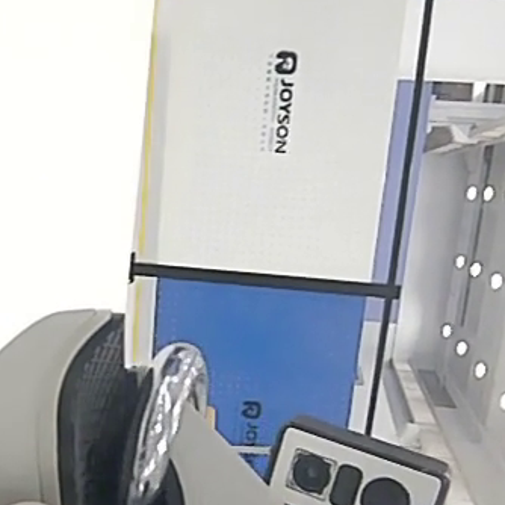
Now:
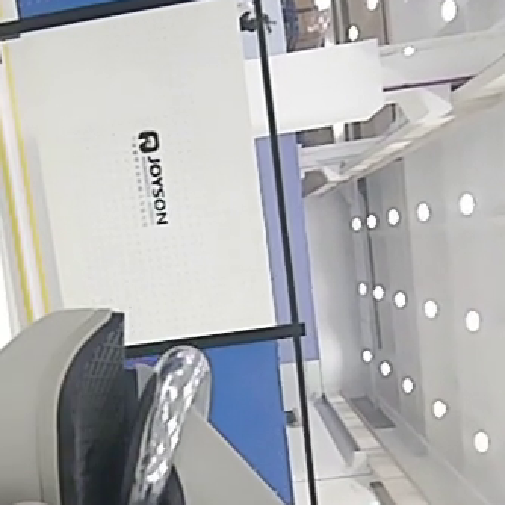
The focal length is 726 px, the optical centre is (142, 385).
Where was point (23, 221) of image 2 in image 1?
[137, 119]
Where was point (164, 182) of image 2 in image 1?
[291, 109]
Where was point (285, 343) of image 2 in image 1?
[374, 302]
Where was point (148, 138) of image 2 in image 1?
[286, 59]
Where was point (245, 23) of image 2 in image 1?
out of view
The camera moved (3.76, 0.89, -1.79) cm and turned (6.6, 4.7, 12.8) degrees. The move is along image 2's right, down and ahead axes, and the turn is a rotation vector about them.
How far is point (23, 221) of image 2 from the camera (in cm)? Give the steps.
Same point in image 1: (137, 119)
Lens distortion: small
Corrected for the turn = (137, 119) rotated by (-6.6, -4.7, -12.8) degrees = (31, 222)
Shift in x = 31 - 23 = 8 px, too small to triangulate
Depth by eye ≈ 310.3 cm
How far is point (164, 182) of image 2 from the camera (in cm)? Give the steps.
Same point in image 1: (291, 109)
Lens distortion: small
Corrected for the turn = (291, 109) rotated by (-6.6, -4.7, -12.8) degrees = (173, 185)
Shift in x = 173 - 164 = 9 px, too small to triangulate
Depth by eye ≈ 300.3 cm
